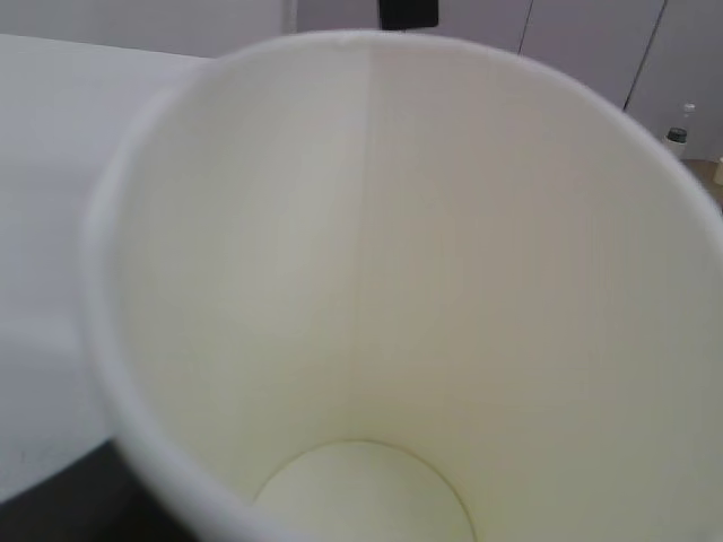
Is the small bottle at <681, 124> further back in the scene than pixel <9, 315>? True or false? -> True.
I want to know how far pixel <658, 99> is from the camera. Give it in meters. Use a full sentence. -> Measured from the camera, pixel <658, 99> is 1.179 m away.
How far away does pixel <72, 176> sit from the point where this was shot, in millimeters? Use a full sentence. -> Pixel <72, 176> is at a depth of 317 mm.
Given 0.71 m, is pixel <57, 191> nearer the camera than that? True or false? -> True.
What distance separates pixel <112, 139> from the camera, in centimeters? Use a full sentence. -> From the viewpoint of this photo, pixel <112, 139> is 35.7 cm away.
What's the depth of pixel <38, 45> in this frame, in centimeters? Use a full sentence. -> The distance between the lens and pixel <38, 45> is 47.4 cm.
